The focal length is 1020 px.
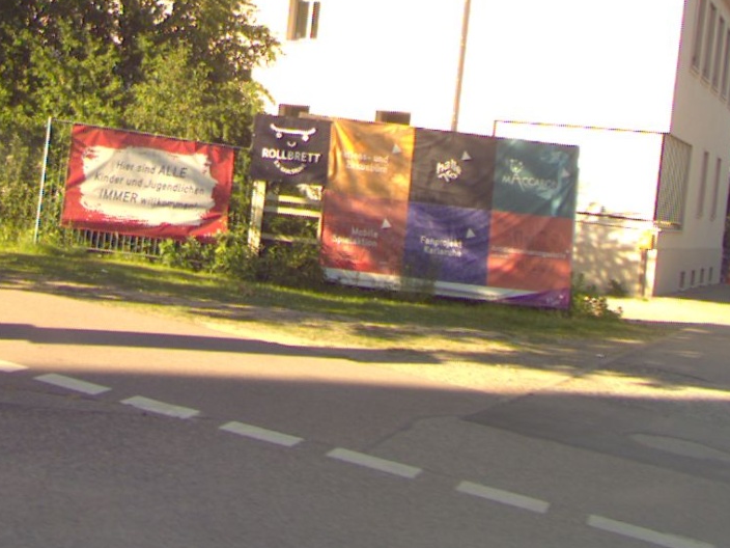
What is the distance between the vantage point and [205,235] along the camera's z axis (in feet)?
51.1

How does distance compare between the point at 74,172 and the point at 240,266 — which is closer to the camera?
the point at 74,172

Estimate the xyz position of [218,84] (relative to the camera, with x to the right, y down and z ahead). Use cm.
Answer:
(-283, -356, 1985)

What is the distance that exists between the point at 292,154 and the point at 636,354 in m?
5.49

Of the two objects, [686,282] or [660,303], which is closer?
[660,303]

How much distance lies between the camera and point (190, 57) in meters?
19.8

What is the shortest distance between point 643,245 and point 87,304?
18042mm

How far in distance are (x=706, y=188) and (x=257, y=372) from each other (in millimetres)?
26639

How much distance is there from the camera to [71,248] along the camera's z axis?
14.5 metres

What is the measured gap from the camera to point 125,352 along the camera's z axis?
323 inches

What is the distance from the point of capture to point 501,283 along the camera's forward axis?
1690 cm

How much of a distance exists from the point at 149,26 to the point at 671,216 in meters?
14.2

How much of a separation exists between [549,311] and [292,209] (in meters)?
4.32

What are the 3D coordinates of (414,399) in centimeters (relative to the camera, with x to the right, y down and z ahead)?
(34, 93, 837)

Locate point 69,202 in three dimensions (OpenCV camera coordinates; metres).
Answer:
(-4.30, -0.98, 14.57)

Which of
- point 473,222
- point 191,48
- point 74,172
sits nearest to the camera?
point 74,172

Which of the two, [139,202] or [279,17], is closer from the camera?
[139,202]

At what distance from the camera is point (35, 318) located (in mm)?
9085

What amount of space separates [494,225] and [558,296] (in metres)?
1.44

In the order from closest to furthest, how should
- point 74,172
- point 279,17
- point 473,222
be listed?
point 74,172, point 473,222, point 279,17

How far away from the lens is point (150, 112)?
1610 centimetres

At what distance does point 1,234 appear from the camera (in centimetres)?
1444

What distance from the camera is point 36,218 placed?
14868 mm
